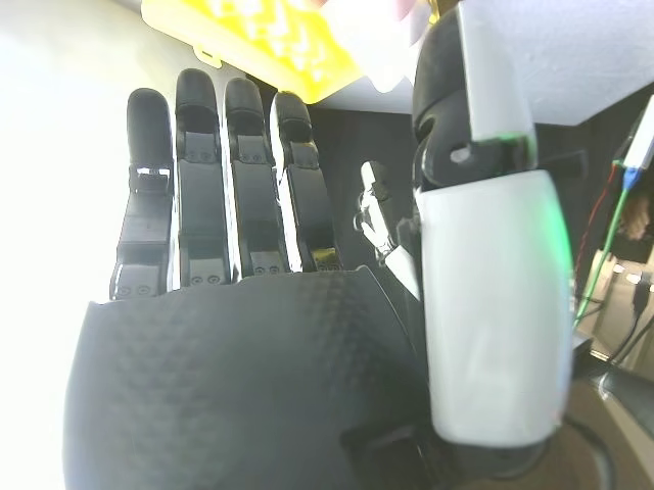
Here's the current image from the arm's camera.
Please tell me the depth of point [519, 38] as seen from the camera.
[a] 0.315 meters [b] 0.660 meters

[a]

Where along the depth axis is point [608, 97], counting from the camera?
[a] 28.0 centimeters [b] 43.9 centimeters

[b]

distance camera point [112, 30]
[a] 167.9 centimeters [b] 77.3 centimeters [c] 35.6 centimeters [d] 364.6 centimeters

[c]

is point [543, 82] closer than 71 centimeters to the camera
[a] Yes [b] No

[a]

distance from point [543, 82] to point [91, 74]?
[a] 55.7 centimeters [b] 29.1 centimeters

[a]

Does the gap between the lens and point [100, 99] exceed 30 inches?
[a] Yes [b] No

[b]

